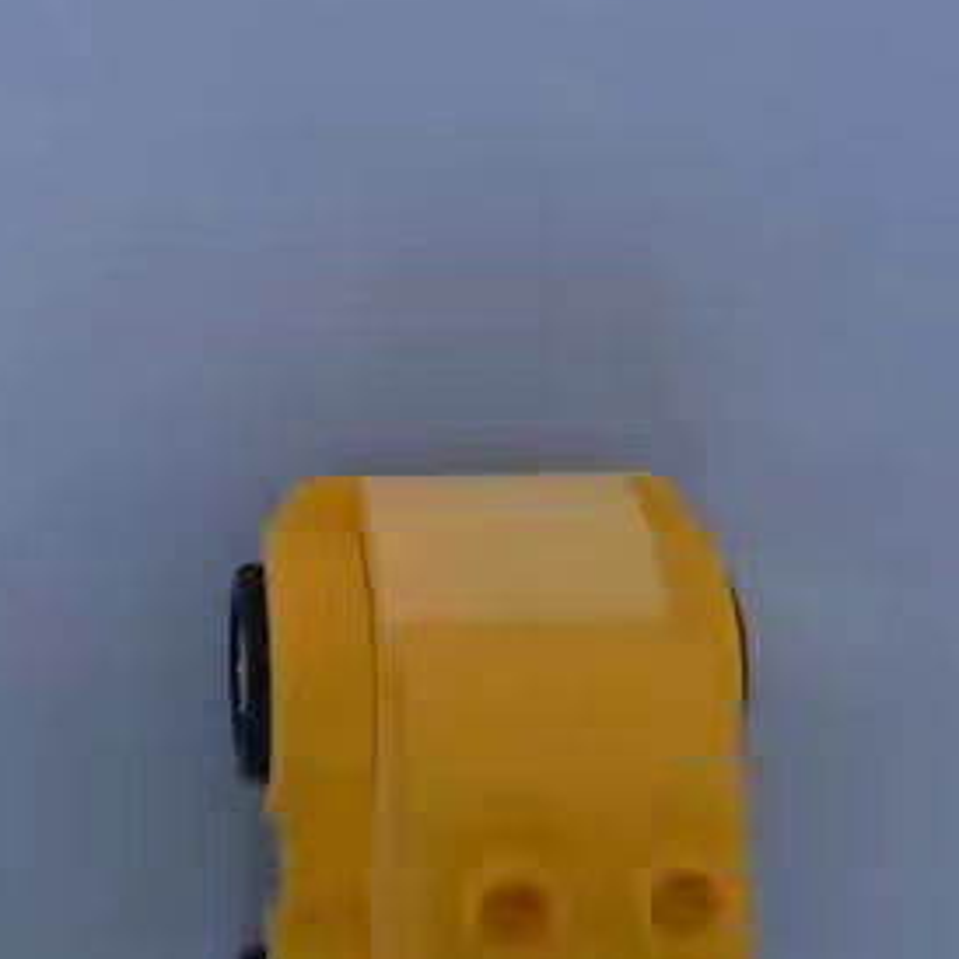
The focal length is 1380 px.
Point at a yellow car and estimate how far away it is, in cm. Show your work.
Location: (547, 715)
Endpoints: (274, 838), (747, 838)
Span in the image = 747 - 274 = 473 px
Physical span ≈ 4.7 cm
Depth = focal length * physical span / span in the image = 1380 * 4.7 / 473 = 13.7 cm
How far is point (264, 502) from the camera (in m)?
0.183
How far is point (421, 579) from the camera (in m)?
0.142
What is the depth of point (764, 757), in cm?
18.6
